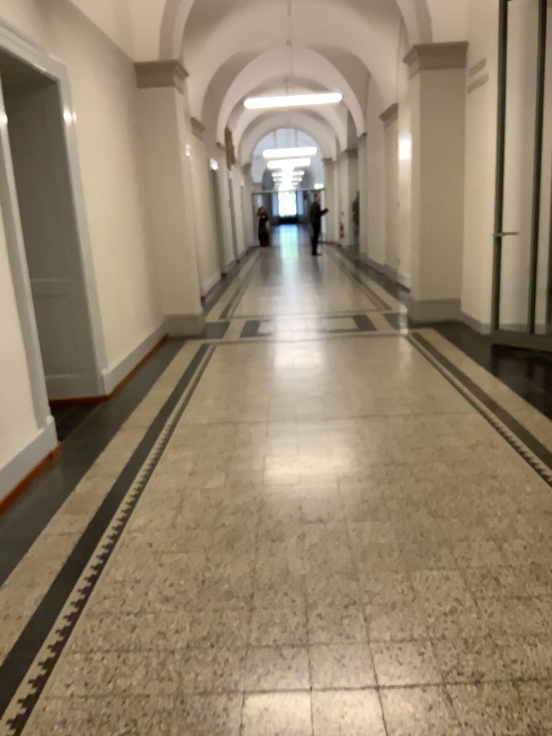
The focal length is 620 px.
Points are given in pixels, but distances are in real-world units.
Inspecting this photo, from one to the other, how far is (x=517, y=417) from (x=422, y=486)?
4.02 feet

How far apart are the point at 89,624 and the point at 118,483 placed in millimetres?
1191

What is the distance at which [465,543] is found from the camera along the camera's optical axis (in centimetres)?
258

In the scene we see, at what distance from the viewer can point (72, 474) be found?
3.50m

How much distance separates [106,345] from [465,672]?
383cm

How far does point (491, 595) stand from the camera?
224 centimetres

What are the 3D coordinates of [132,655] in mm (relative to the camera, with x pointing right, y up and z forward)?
(-472, -945, 2025)

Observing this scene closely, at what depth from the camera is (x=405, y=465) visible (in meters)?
3.39

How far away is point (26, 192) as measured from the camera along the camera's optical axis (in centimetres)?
449

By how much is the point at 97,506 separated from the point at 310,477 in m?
1.10

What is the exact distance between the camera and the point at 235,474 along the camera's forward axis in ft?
11.1

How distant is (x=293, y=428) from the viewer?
403cm

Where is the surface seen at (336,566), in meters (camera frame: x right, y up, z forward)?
(0.24, -0.80, 2.47)

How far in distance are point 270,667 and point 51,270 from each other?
360cm

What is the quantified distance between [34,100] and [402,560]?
3.95 m

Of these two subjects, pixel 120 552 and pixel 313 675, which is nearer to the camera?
pixel 313 675

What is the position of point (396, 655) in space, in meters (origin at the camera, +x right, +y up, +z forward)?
(0.38, -0.92, 1.97)

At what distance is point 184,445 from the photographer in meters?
3.83

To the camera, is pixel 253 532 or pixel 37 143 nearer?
pixel 253 532

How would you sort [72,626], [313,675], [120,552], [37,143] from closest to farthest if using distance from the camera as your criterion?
1. [313,675]
2. [72,626]
3. [120,552]
4. [37,143]

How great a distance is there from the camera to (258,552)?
8.54ft

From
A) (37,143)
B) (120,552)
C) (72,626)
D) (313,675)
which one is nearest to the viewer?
(313,675)
